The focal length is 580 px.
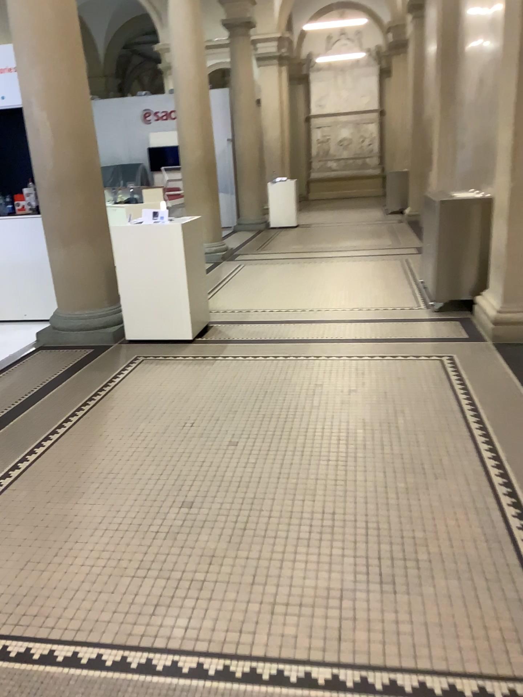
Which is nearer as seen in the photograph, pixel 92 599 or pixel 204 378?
pixel 92 599

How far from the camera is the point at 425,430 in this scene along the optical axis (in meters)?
3.10

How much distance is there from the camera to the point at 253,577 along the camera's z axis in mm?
2070

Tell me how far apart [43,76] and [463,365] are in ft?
12.6

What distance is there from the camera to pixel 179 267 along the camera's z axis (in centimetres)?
476

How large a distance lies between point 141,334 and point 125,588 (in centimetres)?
308

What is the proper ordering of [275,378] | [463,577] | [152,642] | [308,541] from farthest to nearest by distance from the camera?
[275,378] > [308,541] > [463,577] > [152,642]

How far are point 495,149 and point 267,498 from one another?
10.9 feet

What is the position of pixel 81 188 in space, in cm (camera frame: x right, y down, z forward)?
(-149, -128, 482)

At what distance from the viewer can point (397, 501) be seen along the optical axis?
97.6 inches

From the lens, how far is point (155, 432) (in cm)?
328

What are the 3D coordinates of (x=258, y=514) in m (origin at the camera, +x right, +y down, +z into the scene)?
(-0.01, 0.74, 2.45)

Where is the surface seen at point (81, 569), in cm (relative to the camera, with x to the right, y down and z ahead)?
(-67, 86, 217)

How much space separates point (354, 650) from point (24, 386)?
3162mm

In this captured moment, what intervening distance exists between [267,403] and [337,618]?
182cm

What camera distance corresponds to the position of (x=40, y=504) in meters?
2.62

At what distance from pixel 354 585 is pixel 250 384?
6.70 ft

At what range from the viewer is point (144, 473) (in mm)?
2838

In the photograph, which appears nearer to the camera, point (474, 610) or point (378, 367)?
point (474, 610)

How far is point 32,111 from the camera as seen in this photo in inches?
179

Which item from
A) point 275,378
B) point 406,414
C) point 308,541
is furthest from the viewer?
point 275,378

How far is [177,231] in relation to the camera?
470 centimetres

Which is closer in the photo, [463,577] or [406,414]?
[463,577]
